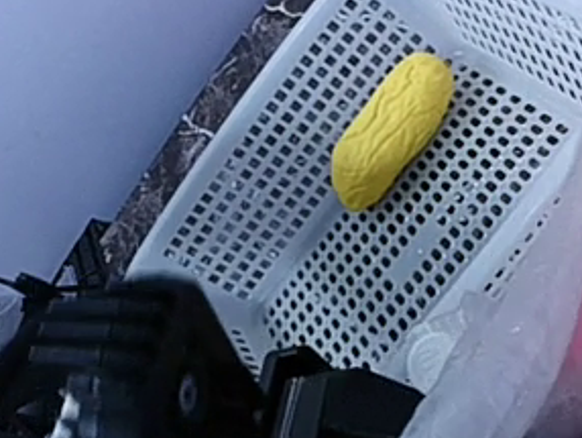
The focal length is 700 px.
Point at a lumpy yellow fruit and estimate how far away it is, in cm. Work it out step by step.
Position in the image: (403, 115)
Opposite edges: (340, 198), (443, 62)
Size in the image = sqrt((443 - 340)^2 + (198 - 62)^2) = 171 px
Physical size ≈ 11.9 cm
Depth = focal length * physical size / size in the image = 700 * 11.9 / 171 = 48.7 cm
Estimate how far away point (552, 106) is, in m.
0.41
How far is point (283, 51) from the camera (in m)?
0.48
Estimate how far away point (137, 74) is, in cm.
77.1
